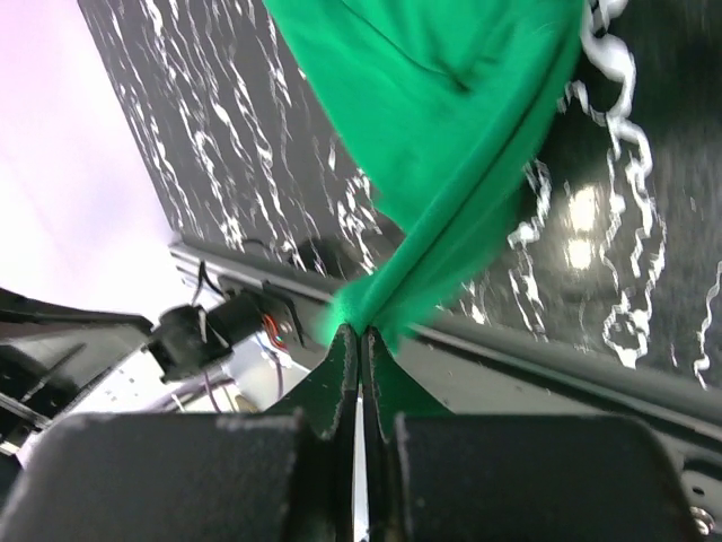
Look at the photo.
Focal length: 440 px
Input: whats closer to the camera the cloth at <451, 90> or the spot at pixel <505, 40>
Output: the spot at pixel <505, 40>
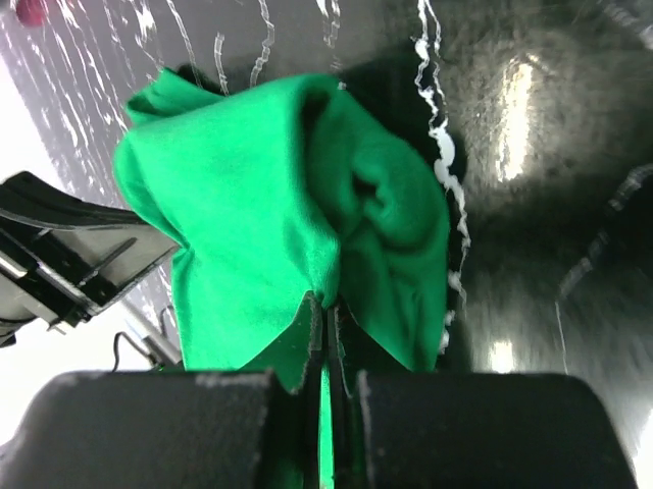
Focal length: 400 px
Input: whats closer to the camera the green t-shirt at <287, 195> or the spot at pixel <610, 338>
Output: the spot at pixel <610, 338>
